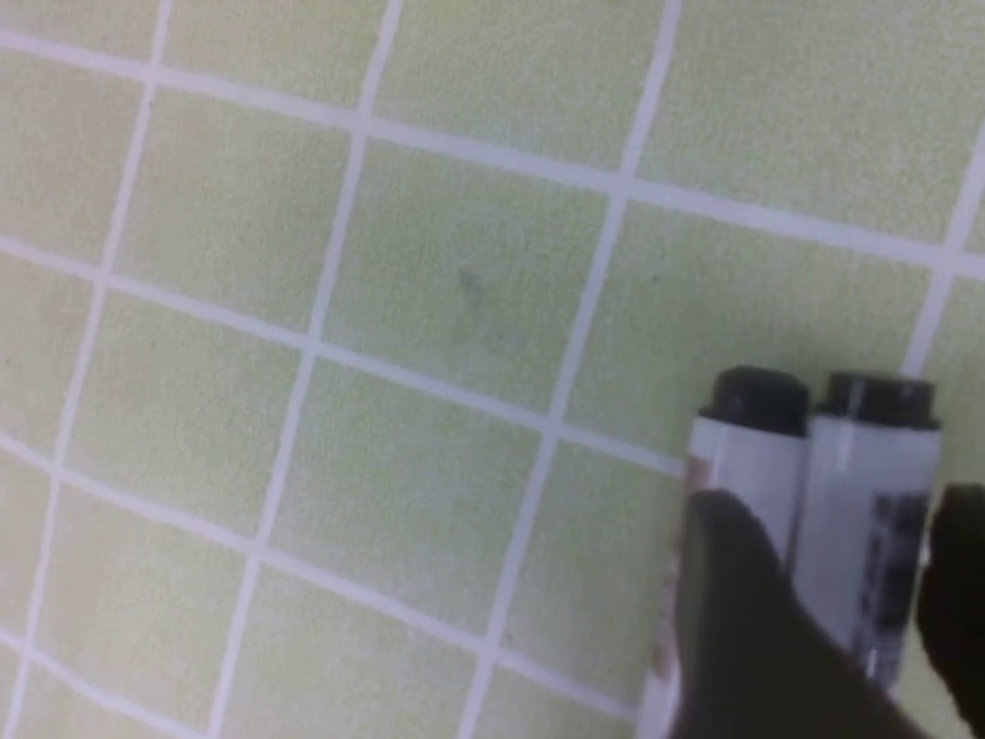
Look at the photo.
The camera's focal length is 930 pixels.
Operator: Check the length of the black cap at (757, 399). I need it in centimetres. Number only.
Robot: 1.3
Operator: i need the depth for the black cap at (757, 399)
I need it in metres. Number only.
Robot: 0.135
